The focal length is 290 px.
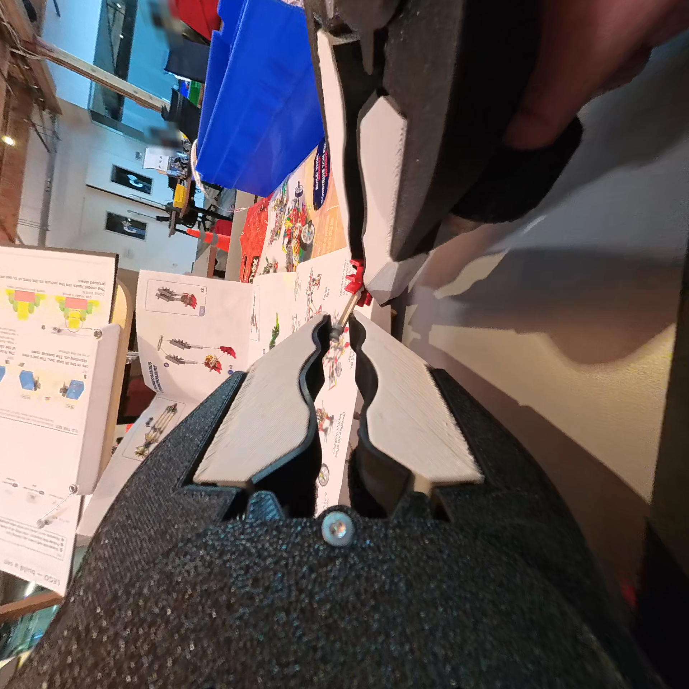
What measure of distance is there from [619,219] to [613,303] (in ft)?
0.098

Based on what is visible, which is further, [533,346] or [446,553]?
[533,346]

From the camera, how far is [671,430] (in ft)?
0.262

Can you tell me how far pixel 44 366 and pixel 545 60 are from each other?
21.87 inches

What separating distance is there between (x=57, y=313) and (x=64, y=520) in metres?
0.269

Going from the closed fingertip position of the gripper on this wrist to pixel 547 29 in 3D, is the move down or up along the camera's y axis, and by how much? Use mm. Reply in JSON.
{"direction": "up", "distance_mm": 41}

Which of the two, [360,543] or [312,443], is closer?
[360,543]

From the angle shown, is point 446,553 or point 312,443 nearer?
point 446,553

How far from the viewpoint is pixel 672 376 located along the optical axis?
8.3 centimetres

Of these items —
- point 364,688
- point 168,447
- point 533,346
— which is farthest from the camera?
point 533,346

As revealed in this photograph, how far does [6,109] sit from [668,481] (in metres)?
8.227

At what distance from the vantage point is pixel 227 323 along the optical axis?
394 millimetres

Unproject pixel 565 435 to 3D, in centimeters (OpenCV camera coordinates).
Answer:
(8.2, 3.4, 10.7)

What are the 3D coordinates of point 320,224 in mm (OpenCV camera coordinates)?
(-21, -106, 256)

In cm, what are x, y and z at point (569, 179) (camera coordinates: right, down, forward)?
(9.0, -6.6, 11.6)

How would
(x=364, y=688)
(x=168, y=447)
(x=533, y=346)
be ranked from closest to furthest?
(x=364, y=688) < (x=168, y=447) < (x=533, y=346)

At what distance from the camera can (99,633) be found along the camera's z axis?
0.132 feet

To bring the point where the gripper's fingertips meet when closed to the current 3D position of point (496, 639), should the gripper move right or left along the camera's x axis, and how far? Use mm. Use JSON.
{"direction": "right", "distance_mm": 21}

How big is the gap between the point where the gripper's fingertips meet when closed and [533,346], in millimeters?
86

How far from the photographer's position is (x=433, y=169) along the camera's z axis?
0.058 metres

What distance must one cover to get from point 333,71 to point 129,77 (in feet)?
24.995

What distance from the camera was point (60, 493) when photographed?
0.374m

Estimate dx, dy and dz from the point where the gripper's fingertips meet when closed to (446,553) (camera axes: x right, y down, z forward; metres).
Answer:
(0.017, 0.050, -0.104)

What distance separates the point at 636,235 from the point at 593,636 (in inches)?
4.55

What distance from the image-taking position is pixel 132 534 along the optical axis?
54 millimetres

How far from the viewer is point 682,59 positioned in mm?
93

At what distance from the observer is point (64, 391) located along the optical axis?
379 mm
